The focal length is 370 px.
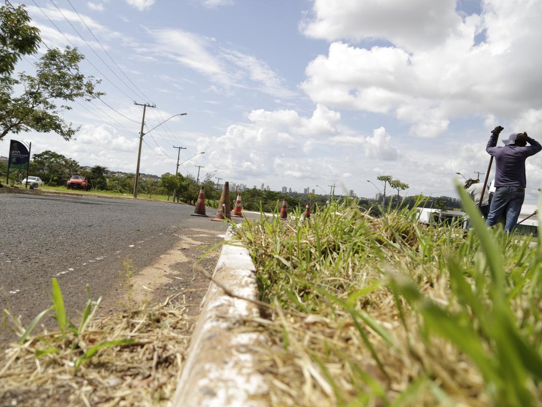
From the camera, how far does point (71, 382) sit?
53.1 inches

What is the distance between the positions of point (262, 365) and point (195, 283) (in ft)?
7.20

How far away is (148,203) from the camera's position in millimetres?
20916

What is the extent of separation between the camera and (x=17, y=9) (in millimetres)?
13185

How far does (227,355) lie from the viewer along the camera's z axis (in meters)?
1.05

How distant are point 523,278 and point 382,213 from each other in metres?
1.74

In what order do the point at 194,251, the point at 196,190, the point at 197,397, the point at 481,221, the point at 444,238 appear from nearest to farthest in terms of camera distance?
the point at 481,221, the point at 197,397, the point at 444,238, the point at 194,251, the point at 196,190

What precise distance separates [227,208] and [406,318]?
8871 mm

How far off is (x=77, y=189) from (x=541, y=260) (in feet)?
142

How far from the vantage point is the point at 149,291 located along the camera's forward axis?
2663 millimetres

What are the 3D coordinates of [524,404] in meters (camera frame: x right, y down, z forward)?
(0.38, 0.30, 0.55)

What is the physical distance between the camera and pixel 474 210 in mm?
740

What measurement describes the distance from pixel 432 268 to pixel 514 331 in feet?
3.62

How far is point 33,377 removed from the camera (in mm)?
1345

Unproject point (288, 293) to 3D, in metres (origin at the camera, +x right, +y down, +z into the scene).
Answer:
(0.07, 0.37, 1.51)

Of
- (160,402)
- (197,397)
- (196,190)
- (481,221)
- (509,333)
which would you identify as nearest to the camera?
(509,333)

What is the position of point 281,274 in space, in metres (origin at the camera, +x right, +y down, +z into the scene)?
(0.06, 0.44, 2.26)

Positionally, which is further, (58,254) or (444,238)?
(58,254)

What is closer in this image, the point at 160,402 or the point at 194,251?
the point at 160,402

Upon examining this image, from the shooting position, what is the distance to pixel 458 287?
63cm

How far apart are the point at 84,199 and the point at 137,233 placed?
1164cm

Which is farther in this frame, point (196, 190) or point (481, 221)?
point (196, 190)

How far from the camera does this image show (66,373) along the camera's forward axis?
140 centimetres
